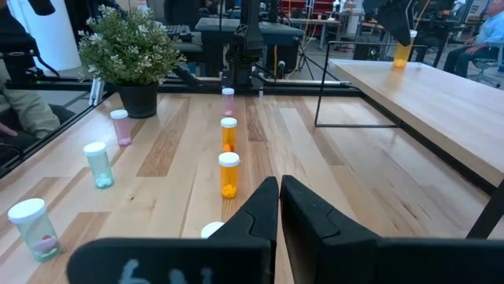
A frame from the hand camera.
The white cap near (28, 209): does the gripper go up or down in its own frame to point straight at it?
Down.
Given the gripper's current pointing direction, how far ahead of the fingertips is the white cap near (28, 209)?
100mm.
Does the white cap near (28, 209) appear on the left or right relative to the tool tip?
Left.
